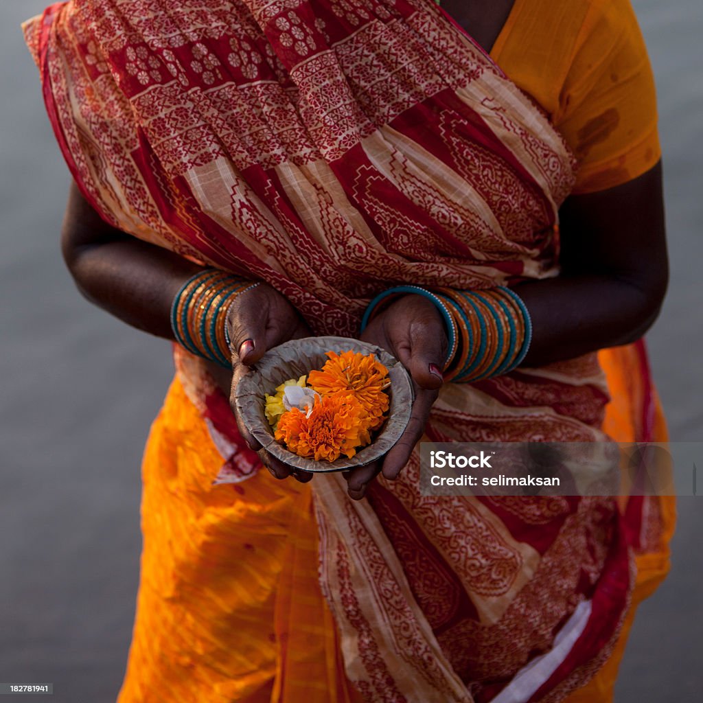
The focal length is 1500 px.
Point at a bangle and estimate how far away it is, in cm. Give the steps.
Location: (206, 314)
Edge pixels: (198, 355), (214, 268)
Span in the image = sqrt((214 - 198)^2 + (355 - 268)^2) = 88 px
Physical span: about 6.3 cm
Depth = focal length * physical span / span in the image = 1500 * 6.3 / 88 = 107.4 cm
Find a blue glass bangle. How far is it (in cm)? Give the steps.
Location: (429, 297)
Edge pixels: (377, 294), (456, 331)
Span in the image = sqrt((456 - 377)^2 + (331 - 294)^2) = 87 px
Physical span: about 6.0 cm
Depth = focal length * physical span / span in the image = 1500 * 6.0 / 87 = 103.4 cm
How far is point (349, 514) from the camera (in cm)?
108.8
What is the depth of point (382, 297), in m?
1.050
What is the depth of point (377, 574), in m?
1.095
